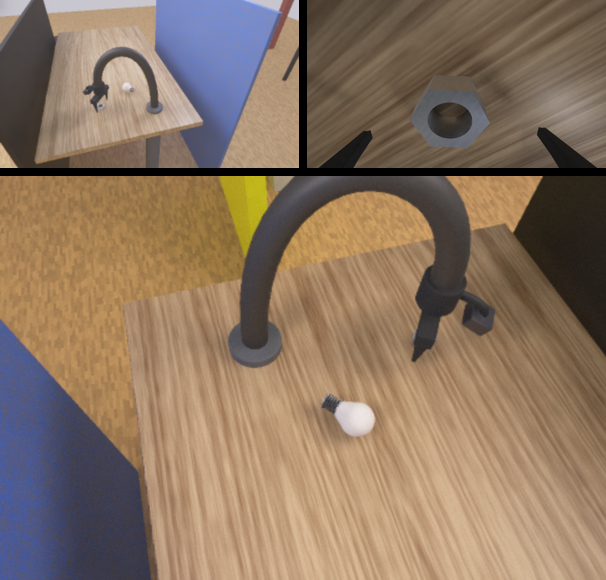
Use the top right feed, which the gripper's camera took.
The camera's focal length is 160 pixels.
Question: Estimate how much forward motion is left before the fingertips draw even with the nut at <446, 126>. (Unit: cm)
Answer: 0.9 centimetres in the pointing direction.

